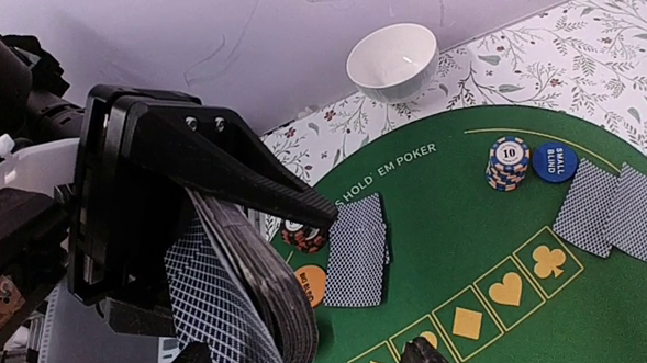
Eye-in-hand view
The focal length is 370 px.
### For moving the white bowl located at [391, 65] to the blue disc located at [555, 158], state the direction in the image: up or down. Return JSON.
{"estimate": "down"}

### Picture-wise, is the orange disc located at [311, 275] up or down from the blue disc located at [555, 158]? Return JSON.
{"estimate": "down"}

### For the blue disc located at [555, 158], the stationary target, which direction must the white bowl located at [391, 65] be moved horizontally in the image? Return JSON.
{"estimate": "right"}

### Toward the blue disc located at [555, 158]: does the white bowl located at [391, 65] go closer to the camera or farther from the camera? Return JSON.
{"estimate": "closer"}

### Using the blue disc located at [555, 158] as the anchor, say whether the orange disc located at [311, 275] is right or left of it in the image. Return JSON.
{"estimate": "left"}

